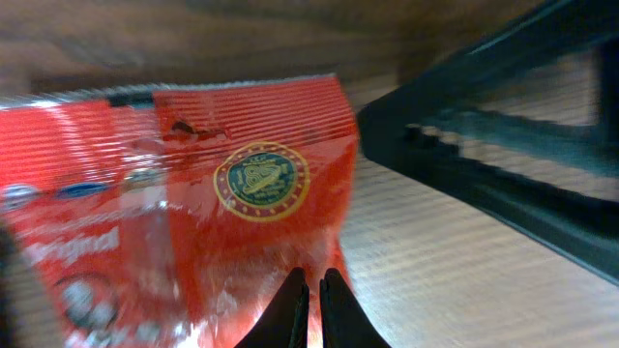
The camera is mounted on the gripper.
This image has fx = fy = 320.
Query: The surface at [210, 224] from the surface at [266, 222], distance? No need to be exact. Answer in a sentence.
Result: My estimate is 20mm.
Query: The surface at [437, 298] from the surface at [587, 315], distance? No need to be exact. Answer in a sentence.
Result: My estimate is 84mm.
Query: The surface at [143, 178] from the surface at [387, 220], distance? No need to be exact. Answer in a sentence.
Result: My estimate is 95mm.
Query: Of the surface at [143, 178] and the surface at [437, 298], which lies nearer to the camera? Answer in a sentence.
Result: That's the surface at [143, 178].
